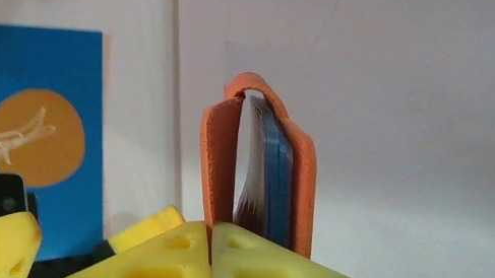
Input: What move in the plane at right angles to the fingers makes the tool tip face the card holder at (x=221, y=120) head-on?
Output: right 3 millimetres and up 24 millimetres
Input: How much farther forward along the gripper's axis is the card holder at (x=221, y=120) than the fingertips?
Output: 16 millimetres
